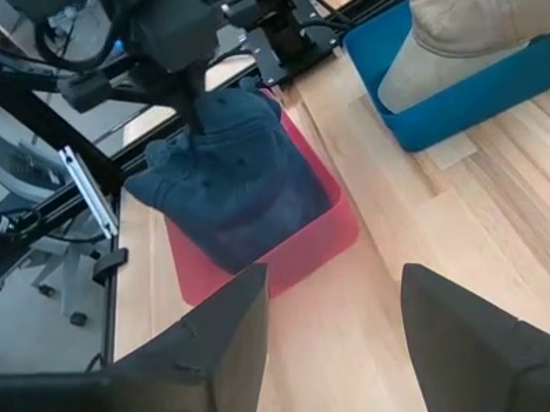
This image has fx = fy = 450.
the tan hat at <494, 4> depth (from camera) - 0.38 m
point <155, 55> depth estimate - 0.33 m
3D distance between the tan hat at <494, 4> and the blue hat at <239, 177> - 0.28 m
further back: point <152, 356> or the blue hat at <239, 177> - The blue hat at <239, 177>
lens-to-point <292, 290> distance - 0.46 m
